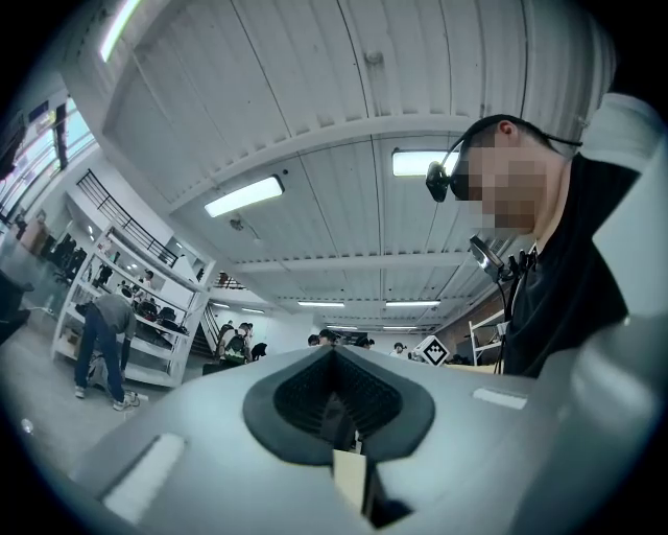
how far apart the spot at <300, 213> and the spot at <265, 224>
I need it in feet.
2.1

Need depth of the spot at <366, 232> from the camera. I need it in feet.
7.1

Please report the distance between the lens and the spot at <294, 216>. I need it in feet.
6.8

